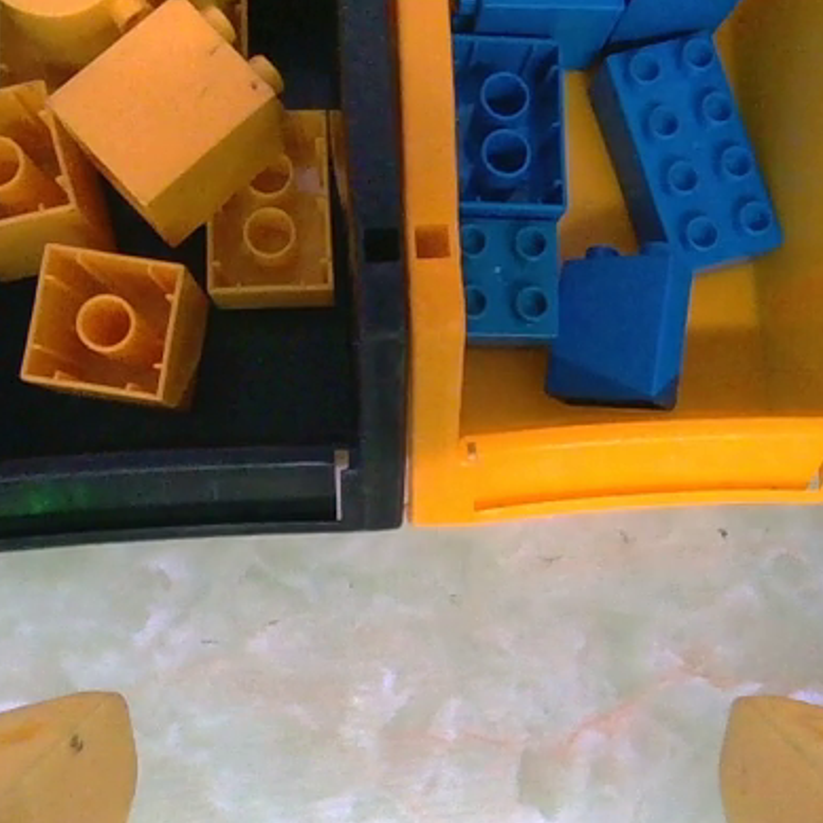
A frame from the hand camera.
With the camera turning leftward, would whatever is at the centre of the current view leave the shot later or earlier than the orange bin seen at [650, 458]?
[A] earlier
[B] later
[B]
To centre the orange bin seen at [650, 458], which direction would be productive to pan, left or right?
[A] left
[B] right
[B]
